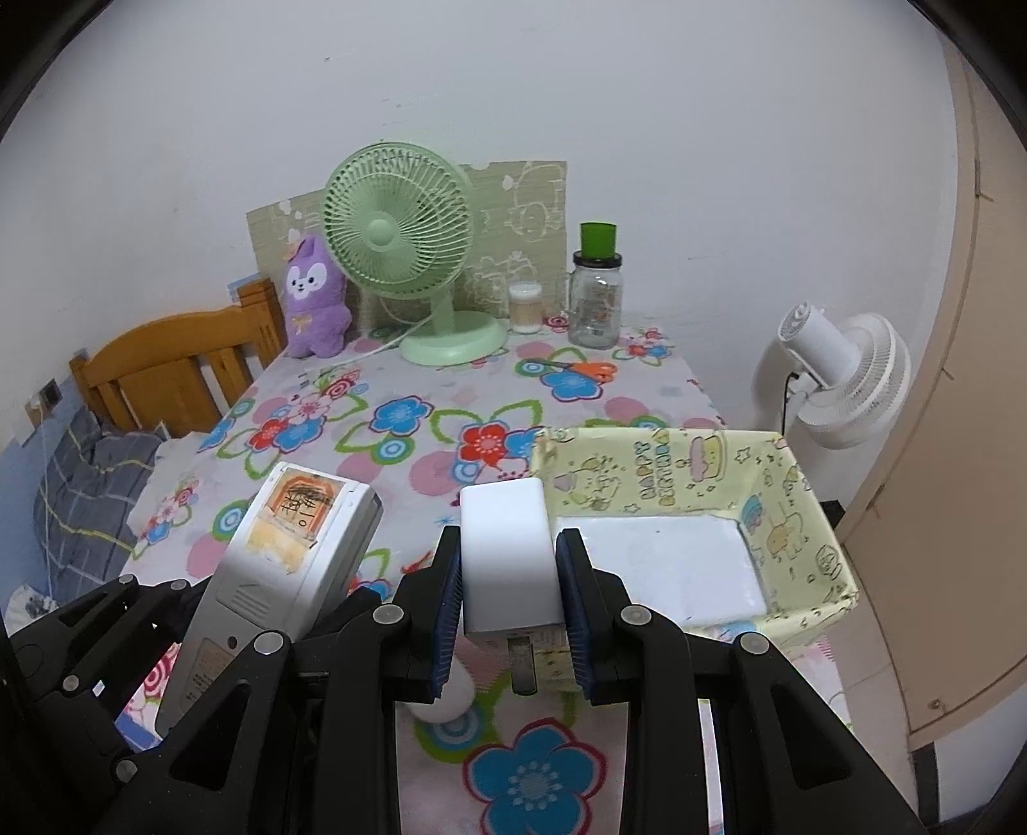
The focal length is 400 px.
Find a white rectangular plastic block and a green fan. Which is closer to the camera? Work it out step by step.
White rectangular plastic block: pixel (511, 584), depth ≈ 9.7 cm
Green fan: pixel (397, 212), depth ≈ 38.8 cm
Depths: 9.7 < 38.8
Closer: white rectangular plastic block
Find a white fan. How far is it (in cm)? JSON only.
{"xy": [832, 407], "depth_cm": 53.5}
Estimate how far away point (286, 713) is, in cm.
5.2
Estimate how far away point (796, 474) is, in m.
0.226
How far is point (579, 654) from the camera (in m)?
0.075
